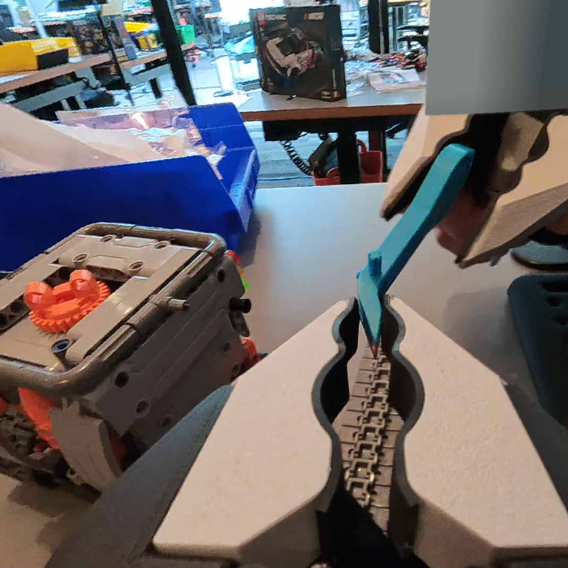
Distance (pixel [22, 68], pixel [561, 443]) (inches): 114.7
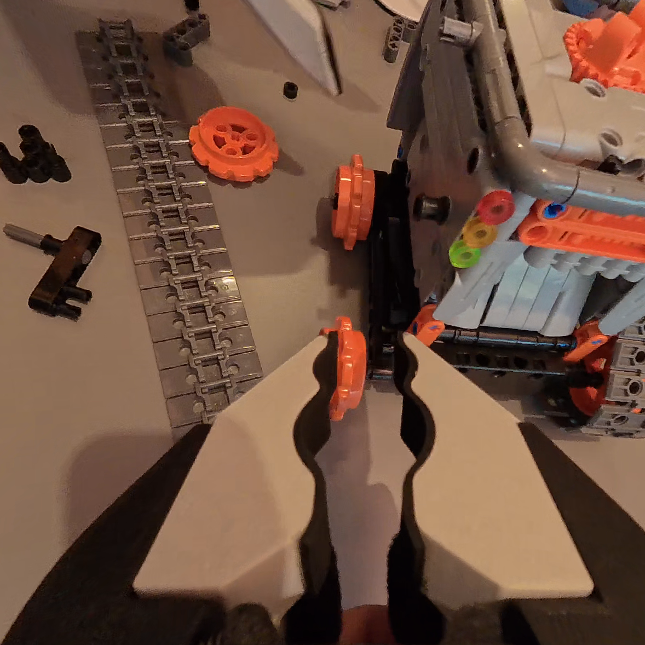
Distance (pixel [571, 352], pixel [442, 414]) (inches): 4.0
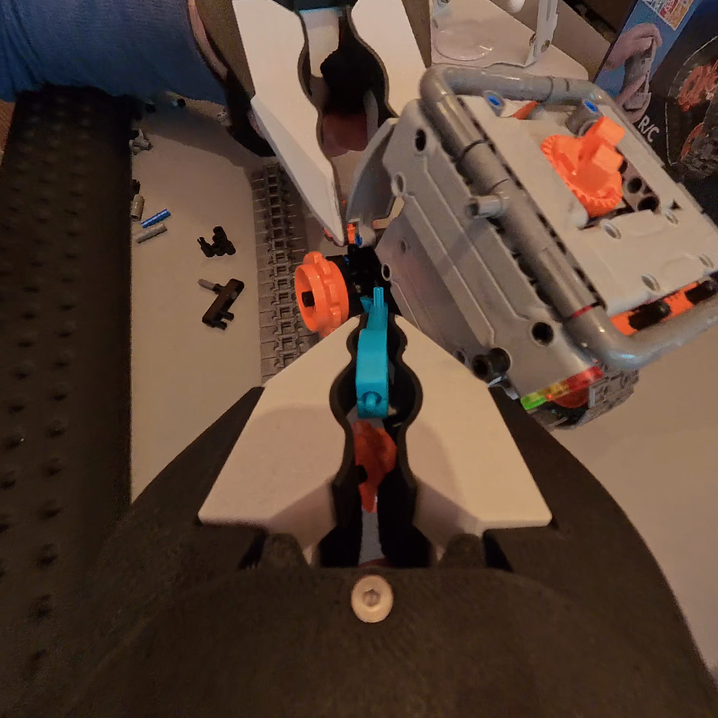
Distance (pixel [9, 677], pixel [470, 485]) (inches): 8.9
